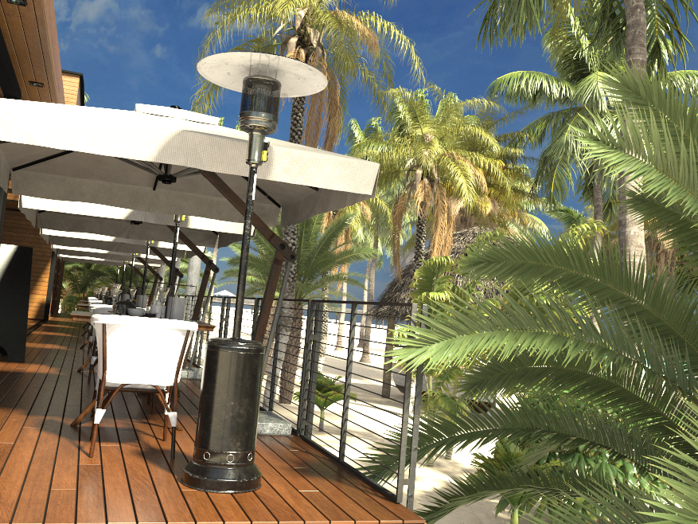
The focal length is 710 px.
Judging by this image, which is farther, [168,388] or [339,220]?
[339,220]

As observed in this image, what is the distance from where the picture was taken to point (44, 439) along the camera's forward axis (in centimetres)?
422

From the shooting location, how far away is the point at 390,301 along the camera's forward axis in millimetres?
23347

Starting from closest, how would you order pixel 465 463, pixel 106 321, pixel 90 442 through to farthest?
pixel 106 321 → pixel 90 442 → pixel 465 463

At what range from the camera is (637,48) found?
11.3m

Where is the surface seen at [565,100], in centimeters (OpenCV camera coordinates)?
(875, -652, 2865)

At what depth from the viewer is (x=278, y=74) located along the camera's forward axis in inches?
150

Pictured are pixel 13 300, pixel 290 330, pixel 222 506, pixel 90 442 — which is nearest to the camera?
pixel 222 506

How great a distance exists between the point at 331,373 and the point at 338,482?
30357mm

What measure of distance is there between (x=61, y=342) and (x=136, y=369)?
28.8 ft

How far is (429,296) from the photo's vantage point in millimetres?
12523

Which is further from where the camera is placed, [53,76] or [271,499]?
[53,76]

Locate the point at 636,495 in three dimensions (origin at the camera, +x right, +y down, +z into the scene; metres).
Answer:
(1.28, 1.04, 3.21)

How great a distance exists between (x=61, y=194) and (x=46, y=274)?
48.5 ft

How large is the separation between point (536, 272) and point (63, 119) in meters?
3.09

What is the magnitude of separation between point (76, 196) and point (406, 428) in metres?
3.91

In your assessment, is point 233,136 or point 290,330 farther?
point 290,330

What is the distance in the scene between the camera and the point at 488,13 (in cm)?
1324

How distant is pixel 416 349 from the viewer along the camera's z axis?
352 centimetres

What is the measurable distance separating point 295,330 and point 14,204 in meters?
8.27

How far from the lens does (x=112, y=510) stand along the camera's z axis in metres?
2.96

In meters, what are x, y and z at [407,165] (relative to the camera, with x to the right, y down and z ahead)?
(1.76, -2.93, 21.35)

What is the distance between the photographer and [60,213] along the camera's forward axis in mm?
9088
